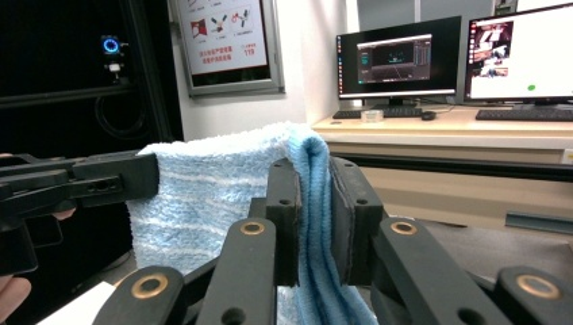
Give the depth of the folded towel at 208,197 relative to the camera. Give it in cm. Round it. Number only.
16
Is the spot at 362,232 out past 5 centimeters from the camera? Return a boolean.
True
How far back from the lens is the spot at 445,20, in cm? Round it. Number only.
136
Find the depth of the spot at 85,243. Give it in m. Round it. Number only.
1.45
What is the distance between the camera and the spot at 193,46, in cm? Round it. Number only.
158
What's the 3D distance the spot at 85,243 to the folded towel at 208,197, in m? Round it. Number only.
1.65
